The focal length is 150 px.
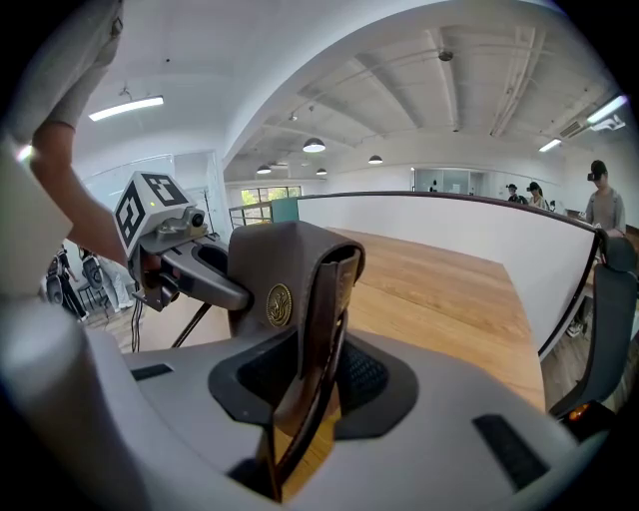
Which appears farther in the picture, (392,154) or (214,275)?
(392,154)

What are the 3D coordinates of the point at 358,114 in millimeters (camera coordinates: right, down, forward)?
(1199, -4271, 3606)

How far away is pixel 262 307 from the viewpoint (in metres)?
0.12

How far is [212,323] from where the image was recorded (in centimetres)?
26.9

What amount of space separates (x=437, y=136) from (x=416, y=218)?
20.852ft

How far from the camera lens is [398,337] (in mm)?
228

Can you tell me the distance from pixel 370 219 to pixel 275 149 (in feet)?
19.28

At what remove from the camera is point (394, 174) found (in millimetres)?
5536

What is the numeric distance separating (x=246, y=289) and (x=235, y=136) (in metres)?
3.25

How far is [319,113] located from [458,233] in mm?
4966

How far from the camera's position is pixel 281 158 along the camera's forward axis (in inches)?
212.50

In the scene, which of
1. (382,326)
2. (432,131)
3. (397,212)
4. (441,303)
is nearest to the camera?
(382,326)

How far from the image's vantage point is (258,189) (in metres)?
5.23

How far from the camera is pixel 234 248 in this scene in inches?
5.44

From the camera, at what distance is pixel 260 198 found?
536.6cm

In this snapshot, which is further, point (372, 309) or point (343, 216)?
point (343, 216)

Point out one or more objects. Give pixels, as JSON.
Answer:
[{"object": "brass stud", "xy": [279, 304]}]

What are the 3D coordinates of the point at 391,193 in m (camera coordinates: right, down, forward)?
(0.374, -0.309, 0.712)
